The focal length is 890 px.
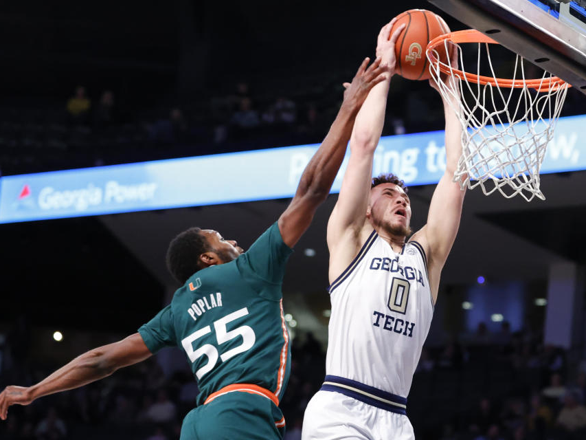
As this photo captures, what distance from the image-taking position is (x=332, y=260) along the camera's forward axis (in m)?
3.81

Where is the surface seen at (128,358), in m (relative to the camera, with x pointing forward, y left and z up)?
(4.24, 0.79, -0.66)

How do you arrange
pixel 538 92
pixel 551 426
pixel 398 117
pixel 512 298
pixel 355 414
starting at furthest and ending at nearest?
pixel 512 298 → pixel 398 117 → pixel 551 426 → pixel 538 92 → pixel 355 414

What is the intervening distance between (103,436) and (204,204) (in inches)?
169

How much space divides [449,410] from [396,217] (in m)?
9.96

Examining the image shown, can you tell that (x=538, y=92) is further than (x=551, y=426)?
No

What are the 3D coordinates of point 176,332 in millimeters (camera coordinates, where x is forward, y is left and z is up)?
(4130, 540, -523)

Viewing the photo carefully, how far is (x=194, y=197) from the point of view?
47.7ft

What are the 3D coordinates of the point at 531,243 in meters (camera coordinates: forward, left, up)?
(15.89, -4.29, -0.41)

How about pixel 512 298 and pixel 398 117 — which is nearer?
pixel 398 117

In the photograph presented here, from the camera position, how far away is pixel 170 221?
16161 millimetres

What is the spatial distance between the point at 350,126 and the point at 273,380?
3.84 ft

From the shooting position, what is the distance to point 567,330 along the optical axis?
1575 cm

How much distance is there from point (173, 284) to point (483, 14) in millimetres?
17033

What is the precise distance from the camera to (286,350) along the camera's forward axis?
398 cm

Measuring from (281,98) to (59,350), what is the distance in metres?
10.7

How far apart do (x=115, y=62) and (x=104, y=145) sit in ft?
24.0

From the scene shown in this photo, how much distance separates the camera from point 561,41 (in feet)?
11.9

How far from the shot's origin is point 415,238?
4.01 meters

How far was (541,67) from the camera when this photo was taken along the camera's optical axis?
3.81m

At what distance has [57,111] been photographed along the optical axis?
2197 cm

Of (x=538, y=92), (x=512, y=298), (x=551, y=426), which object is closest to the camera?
(x=538, y=92)

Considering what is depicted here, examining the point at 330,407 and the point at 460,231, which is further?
the point at 460,231
